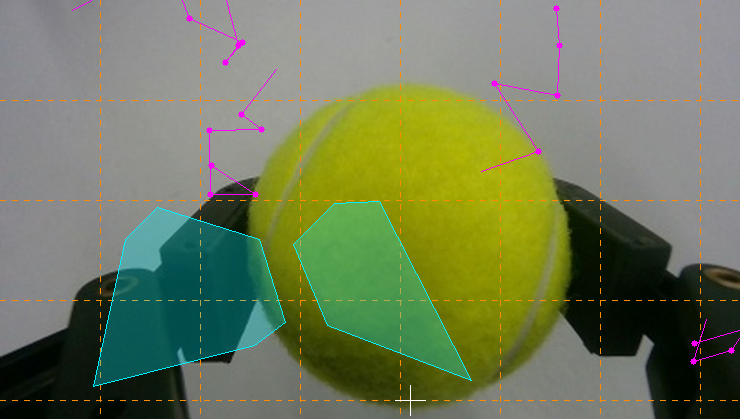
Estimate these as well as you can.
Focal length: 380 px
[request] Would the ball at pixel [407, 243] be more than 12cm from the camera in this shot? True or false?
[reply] false
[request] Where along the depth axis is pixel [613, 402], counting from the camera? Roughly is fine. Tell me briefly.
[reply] 16cm, roughly.
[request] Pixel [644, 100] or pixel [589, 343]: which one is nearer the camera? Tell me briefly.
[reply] That's pixel [589, 343].
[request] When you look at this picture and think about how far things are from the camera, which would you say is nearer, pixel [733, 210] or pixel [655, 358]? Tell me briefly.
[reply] Pixel [655, 358] is nearer the lens.
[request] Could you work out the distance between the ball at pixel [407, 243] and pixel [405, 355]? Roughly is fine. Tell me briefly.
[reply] That's roughly 2cm.
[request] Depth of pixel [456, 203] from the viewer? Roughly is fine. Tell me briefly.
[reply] Estimated at 7cm.
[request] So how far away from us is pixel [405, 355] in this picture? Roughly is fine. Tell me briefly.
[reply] I'd estimate 7cm.
